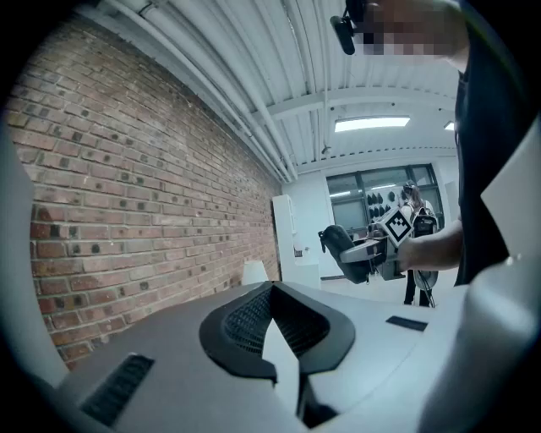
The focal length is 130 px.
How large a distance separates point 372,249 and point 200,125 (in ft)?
4.269

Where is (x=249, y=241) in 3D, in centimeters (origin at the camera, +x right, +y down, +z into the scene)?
(-21.9, 27.2, 135.6)

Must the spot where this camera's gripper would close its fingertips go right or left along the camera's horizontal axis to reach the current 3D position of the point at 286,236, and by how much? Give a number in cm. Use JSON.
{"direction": "right", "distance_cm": 26.8}

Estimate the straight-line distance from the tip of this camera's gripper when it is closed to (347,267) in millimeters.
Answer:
240

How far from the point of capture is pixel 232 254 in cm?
104.4

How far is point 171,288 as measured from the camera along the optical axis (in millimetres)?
498

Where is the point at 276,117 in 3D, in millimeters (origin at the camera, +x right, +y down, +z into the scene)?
(90, -1290, 1424)

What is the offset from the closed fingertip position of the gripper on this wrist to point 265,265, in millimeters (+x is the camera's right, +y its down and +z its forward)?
(-63, 609, 1526)

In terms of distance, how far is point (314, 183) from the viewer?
3079 millimetres

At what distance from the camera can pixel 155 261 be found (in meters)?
0.464

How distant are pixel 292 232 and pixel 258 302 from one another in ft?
6.602

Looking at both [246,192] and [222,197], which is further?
[246,192]

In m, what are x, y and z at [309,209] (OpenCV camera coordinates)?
(0.961, -0.173, 2.996)

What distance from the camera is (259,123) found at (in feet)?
4.788

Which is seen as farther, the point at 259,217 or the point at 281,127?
the point at 281,127

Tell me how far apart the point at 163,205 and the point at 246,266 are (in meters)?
0.717

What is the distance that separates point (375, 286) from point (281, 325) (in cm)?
300.4

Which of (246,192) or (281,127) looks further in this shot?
(281,127)

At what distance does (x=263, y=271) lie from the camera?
988 millimetres

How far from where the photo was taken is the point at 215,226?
2.960 feet

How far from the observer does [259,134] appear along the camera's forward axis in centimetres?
142.9

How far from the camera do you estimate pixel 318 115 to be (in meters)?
1.624

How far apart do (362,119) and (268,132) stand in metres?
1.369

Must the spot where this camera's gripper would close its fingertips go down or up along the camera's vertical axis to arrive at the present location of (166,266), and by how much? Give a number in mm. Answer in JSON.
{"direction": "down", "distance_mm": 199}

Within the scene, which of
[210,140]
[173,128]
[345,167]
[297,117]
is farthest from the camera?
[345,167]

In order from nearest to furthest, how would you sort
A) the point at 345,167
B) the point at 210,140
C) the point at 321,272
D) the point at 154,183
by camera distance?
1. the point at 154,183
2. the point at 210,140
3. the point at 321,272
4. the point at 345,167

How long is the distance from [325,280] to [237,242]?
261.3cm
